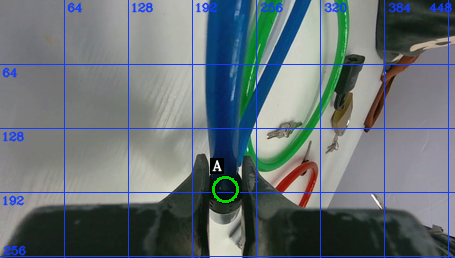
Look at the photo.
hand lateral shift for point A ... 0.1 cm to the left
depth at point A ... 11.2 cm
